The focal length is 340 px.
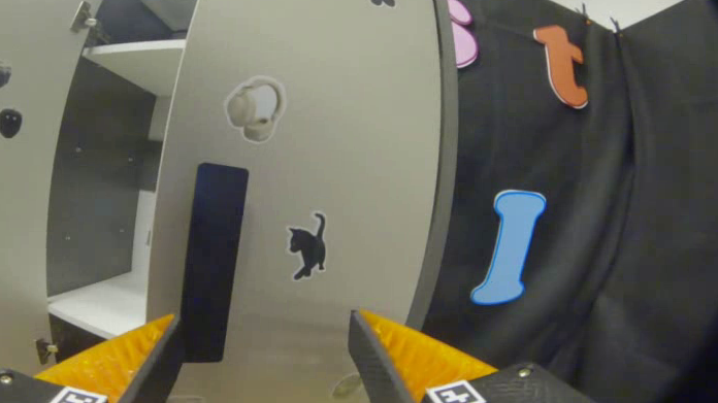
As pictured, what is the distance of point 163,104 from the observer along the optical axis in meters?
0.576

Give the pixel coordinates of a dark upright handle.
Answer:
[213, 276]

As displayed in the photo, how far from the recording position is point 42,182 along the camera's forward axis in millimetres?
294

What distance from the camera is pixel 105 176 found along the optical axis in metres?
0.457

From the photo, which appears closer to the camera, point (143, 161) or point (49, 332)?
point (49, 332)

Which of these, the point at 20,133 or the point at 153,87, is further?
the point at 153,87

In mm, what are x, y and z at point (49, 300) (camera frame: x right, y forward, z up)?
(-465, 322, -198)

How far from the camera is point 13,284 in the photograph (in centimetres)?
24.2

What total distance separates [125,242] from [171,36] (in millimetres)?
533

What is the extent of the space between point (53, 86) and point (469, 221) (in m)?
0.855

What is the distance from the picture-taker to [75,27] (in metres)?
0.278

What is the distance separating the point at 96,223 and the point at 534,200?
0.957 m

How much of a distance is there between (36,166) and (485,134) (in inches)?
34.02

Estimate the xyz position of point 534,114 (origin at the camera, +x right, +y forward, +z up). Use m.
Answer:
(0.461, 0.721, 0.226)

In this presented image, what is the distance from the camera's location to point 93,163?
416mm

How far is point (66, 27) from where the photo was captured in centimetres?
26.0

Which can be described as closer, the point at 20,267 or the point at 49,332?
the point at 20,267

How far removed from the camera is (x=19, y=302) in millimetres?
249
